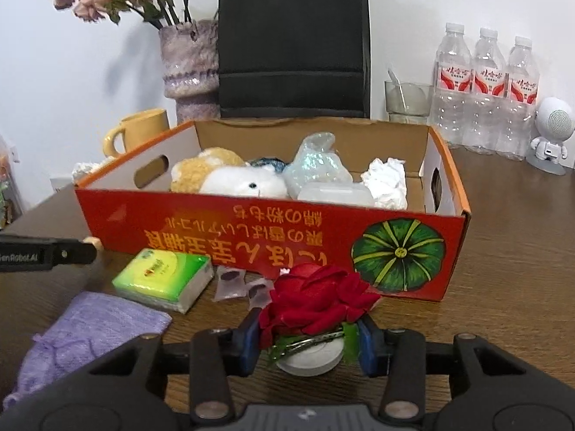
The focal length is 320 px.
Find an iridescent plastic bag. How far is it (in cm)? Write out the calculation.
Position in the image: (315, 163)
Edge pixels: (283, 172), (338, 156)
Size in the image = sqrt((338 - 283)**2 + (172 - 156)**2) = 57 px
Physical size ~ 5.8 cm
Depth = focal length * physical size / size in the image = 320 * 5.8 / 57 = 32.6 cm
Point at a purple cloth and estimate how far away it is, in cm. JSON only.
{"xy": [96, 322], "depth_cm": 17.8}
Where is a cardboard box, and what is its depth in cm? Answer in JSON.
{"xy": [407, 251], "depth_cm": 19.5}
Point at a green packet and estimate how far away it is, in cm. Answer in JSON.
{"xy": [161, 279], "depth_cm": 21.2}
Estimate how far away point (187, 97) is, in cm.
54.6
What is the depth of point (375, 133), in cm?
37.5
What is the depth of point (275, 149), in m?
0.42
